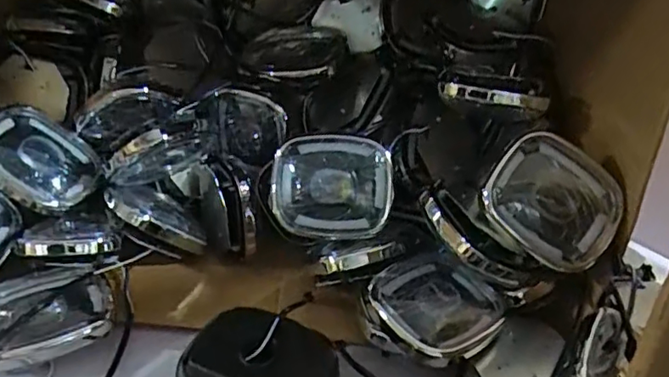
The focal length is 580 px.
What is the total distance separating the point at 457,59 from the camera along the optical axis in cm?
61.7

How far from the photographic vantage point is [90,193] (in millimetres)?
573

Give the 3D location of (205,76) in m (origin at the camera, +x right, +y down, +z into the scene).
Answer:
(-0.139, -0.121, 0.627)

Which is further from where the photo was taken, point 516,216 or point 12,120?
point 12,120

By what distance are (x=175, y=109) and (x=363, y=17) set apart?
0.907 feet

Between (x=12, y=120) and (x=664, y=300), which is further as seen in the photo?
(x=12, y=120)

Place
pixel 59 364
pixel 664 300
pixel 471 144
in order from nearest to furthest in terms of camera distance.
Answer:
pixel 664 300, pixel 59 364, pixel 471 144

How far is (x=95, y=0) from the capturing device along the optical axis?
61.7 cm

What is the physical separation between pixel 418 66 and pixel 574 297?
0.962 ft

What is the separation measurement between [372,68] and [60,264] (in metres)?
0.367

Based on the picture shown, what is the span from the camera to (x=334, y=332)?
0.541 metres

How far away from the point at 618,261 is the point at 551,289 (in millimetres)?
63

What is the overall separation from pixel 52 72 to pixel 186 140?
0.168m

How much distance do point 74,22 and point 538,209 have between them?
1.666 ft

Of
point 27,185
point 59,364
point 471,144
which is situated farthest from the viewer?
point 471,144

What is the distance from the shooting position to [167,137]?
552mm

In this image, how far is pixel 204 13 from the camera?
633 millimetres

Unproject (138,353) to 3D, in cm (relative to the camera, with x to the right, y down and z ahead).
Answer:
(-17.3, 14.6, 51.2)

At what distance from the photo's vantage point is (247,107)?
615mm

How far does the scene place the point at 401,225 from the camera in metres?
0.574

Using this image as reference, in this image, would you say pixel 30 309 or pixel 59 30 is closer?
pixel 30 309

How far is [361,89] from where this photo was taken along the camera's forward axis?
61.4 cm

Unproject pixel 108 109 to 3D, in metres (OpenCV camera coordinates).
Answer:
(-0.223, -0.078, 0.571)
